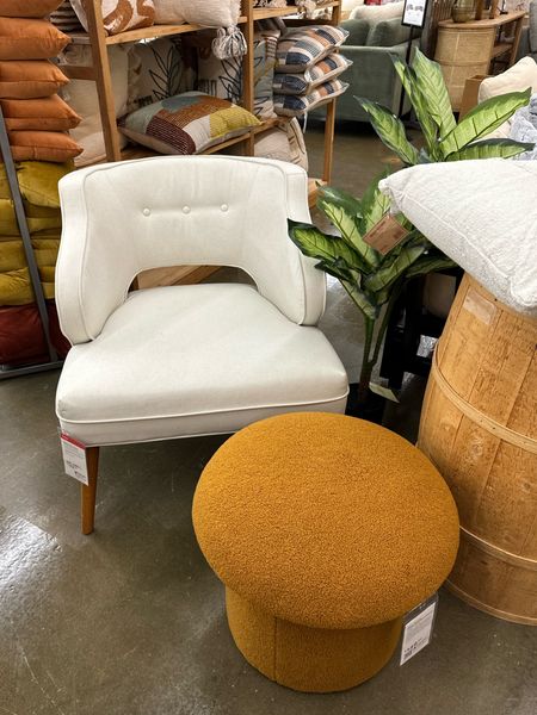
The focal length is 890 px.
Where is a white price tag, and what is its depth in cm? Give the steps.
Pixel: (419, 628)
Opposite edges: (402, 664), (434, 594)
Apparent size = √((434 − 402)² + (664 − 594)²) = 77 px
Physical size ≈ 14.0 cm
Depth = focal length × physical size ÷ apparent size = 890 × 14.0 ÷ 77 = 161.8 cm
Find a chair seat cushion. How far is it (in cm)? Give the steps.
Pixel: (195, 367)
Opposite edges: (59, 384), (333, 350)
Apparent size = √((333 − 59)² + (384 − 350)²) = 276 px
Physical size ≈ 58.7 cm
Depth = focal length × physical size ÷ apparent size = 890 × 58.7 ÷ 276 = 189.3 cm
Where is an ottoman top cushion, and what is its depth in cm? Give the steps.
Pixel: (325, 520)
Opposite edges: (196, 491), (456, 551)
Apparent size = √((456 − 196)² + (551 − 491)²) = 267 px
Physical size ≈ 47.0 cm
Depth = focal length × physical size ÷ apparent size = 890 × 47.0 ÷ 267 = 156.7 cm
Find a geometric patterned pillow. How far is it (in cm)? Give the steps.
Pixel: (186, 123)
Opposite edges: (119, 129), (258, 119)
Apparent size = √((258 − 119)² + (129 − 119)²) = 139 px
Physical size ≈ 42.0 cm
Depth = focal length × physical size ÷ apparent size = 890 × 42.0 ÷ 139 = 268.9 cm
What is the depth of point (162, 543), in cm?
199.7
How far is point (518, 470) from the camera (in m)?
1.651
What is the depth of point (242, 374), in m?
1.864
